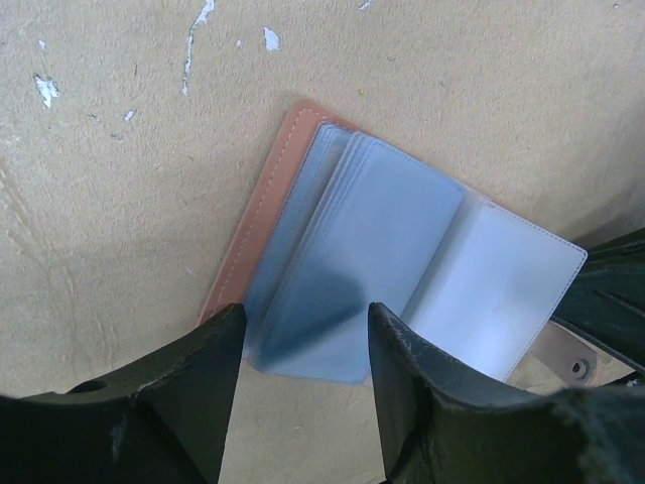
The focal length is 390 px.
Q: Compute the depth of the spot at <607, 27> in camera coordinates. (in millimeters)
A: About 170 millimetres.
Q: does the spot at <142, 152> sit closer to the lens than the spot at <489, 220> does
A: Yes
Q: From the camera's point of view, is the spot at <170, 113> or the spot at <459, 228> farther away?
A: The spot at <459, 228>.
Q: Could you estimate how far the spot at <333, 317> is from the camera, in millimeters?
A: 154 millimetres or so.
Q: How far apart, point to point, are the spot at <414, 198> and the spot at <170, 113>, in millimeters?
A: I'd say 91 millimetres.
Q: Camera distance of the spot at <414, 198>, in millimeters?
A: Looks like 148 millimetres.
